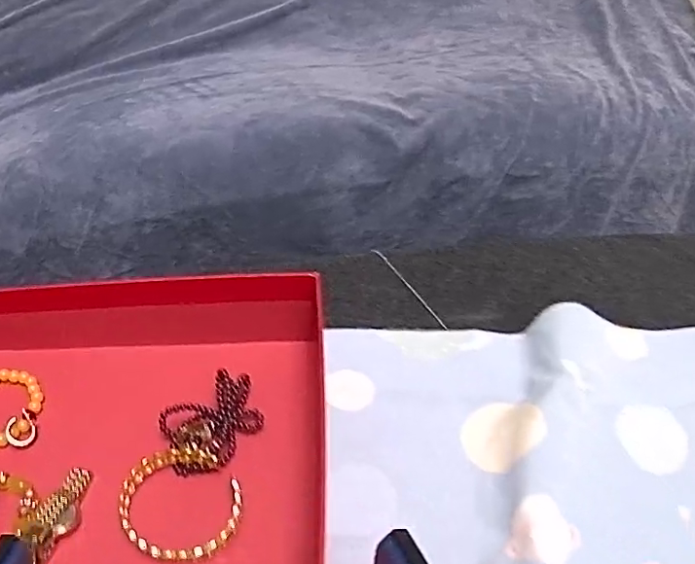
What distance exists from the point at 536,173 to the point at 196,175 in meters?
0.506

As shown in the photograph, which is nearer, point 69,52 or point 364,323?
point 364,323

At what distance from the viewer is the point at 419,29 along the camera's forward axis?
1054 mm

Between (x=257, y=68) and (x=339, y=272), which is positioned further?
(x=257, y=68)

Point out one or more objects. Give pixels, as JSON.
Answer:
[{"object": "gold bangle", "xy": [183, 518]}, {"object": "red tray", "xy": [310, 499]}]

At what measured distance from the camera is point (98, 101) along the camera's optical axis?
33.58 inches

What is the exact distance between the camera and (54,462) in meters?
0.276

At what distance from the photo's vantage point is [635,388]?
0.332 meters

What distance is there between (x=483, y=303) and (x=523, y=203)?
56.6 cm

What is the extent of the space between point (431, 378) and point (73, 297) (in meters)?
0.211

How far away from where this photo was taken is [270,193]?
0.816 metres

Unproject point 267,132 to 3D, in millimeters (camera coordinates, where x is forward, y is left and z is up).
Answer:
(804, 101, 205)

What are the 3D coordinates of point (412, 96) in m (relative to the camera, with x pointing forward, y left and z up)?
(0.874, -0.105, 0.277)

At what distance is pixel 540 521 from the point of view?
0.246 m

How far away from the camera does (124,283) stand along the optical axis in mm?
322

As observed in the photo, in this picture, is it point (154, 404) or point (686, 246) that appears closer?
point (154, 404)

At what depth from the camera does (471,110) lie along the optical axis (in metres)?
0.867

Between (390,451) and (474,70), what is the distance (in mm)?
796
